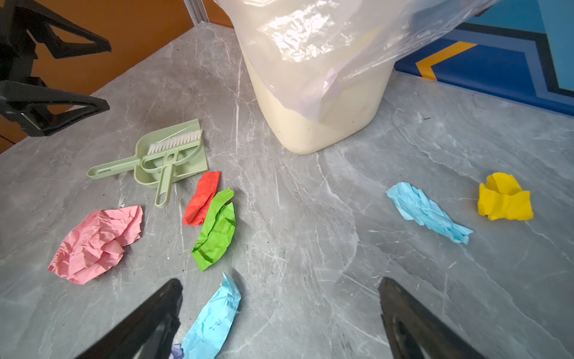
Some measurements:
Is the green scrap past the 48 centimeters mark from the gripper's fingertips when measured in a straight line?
nope
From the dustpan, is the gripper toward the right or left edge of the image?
right
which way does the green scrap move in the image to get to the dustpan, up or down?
up
